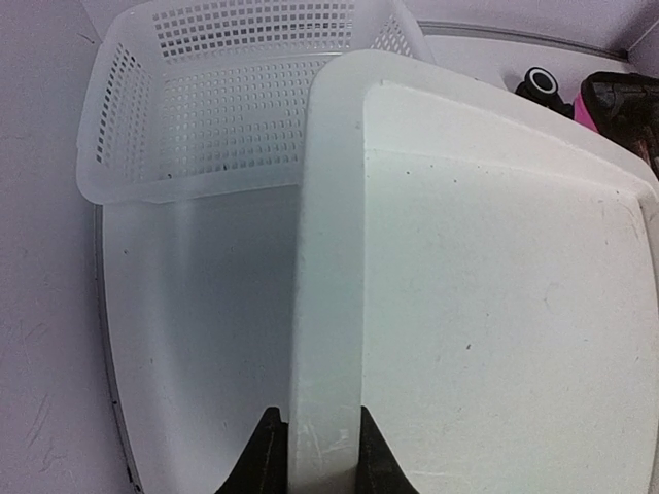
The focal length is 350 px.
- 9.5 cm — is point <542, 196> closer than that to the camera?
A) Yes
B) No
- B) No
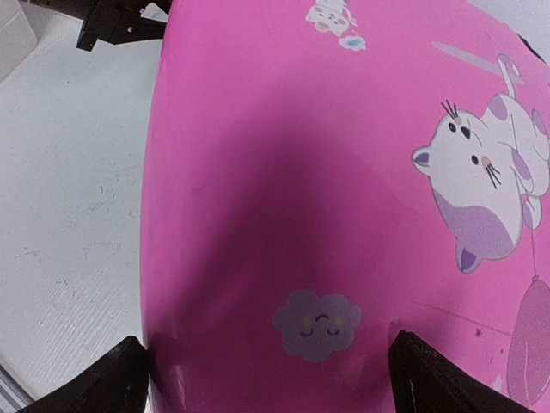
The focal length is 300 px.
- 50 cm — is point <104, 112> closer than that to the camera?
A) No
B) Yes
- B) Yes
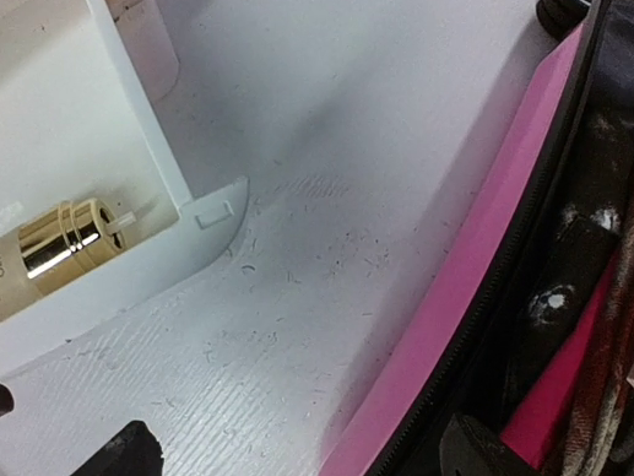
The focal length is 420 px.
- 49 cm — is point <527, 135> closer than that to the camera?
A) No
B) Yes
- B) Yes
